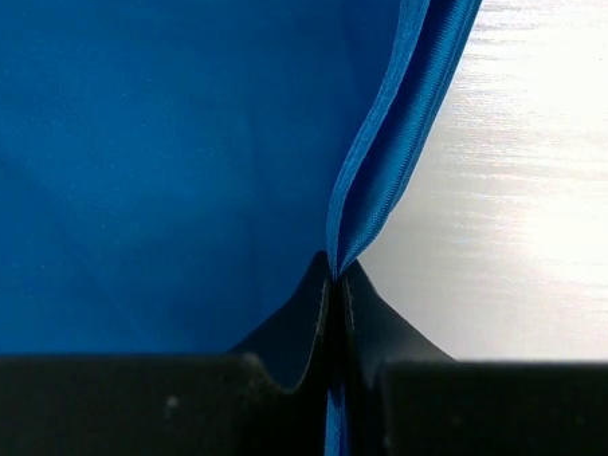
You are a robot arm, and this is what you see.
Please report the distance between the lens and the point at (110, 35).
approx. 16.3 cm

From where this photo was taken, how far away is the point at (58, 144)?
approx. 17.6 cm

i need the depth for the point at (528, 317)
approx. 16.7 cm

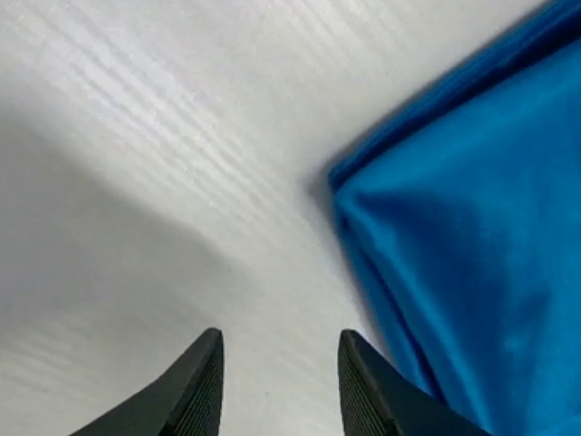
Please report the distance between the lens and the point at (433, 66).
approx. 18.8 cm

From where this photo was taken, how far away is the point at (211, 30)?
approx. 15.3 cm

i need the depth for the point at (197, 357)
approx. 12.2 cm

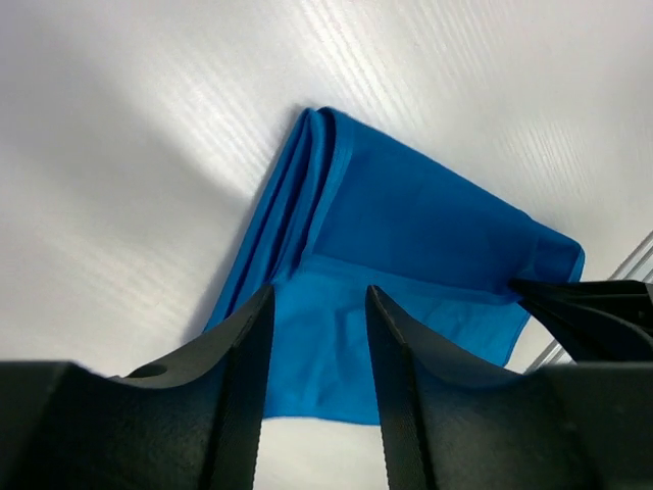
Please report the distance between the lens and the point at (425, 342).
approx. 9.3 cm

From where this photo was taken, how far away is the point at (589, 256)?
approx. 34.3 cm

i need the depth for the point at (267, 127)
approx. 18.4 cm

